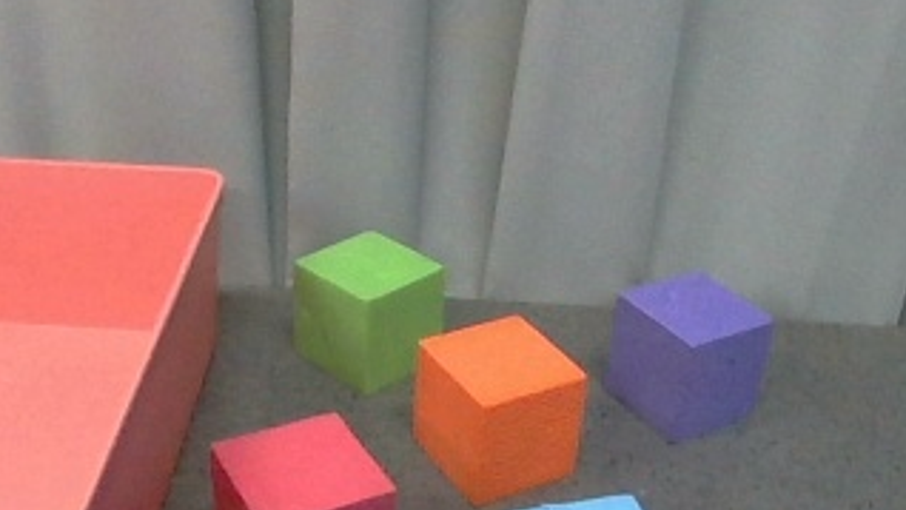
### If sunlight bounced off a mirror at the resting block near (x=303, y=502) and landed on the purple cube near (x=690, y=346), which way in the frame would the reflected light travel, left or right?
Right.

### Would the purple cube near (x=690, y=346) mostly fit inside a crop of the image's right half?
Yes.

### If each object's y is its pixel distance from the top edge of the image, which is farther from zero, the purple cube near (x=690, y=346) or the resting block near (x=303, y=502)?
The resting block.

### Trimming the image upward from its lower edge, which of the resting block near (x=303, y=502) or the purple cube near (x=690, y=346) is the first to be trimmed off?
The resting block.

